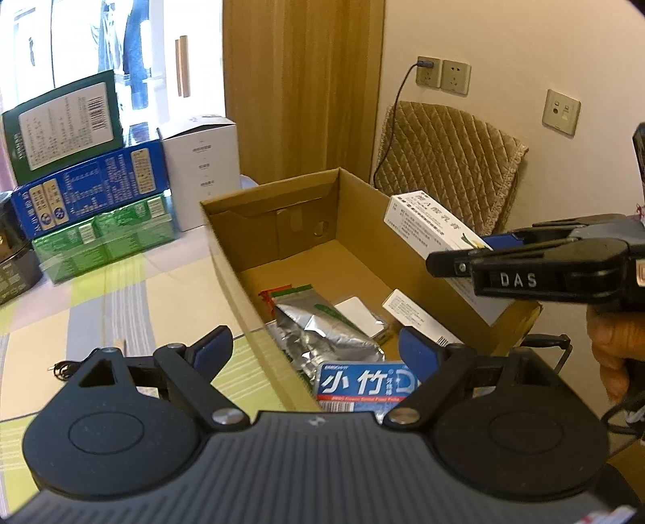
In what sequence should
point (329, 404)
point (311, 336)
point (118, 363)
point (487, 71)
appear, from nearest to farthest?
point (118, 363) → point (329, 404) → point (311, 336) → point (487, 71)

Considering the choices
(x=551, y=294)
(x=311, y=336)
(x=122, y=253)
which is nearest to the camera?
(x=551, y=294)

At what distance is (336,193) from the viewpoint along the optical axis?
17.80 inches

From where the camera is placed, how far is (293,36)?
59.3cm

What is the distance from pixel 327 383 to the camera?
0.216m

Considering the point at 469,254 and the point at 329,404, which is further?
the point at 329,404

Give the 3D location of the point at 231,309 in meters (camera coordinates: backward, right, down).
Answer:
(-0.376, -0.110, 0.067)

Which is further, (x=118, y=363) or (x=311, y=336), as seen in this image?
(x=311, y=336)

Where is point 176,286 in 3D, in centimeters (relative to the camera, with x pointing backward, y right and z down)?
(-41.4, -20.8, 4.3)

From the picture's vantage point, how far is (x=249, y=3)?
483 millimetres

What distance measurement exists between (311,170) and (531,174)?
0.606 metres

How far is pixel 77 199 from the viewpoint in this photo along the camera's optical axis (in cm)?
35.8

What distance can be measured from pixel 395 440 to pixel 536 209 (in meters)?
0.756

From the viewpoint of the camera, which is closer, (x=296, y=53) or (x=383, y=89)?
(x=296, y=53)

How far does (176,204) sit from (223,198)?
18.3 centimetres

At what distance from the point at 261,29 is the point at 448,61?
0.479 m

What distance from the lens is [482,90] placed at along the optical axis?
0.577 meters

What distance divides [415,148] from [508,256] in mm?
710

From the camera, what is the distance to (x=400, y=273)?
1.286ft

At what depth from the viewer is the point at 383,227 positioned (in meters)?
0.393

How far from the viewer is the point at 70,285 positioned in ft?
1.285

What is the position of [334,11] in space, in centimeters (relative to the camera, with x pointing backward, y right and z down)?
(-60.3, 4.7, -65.5)

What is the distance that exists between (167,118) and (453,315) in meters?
1.435
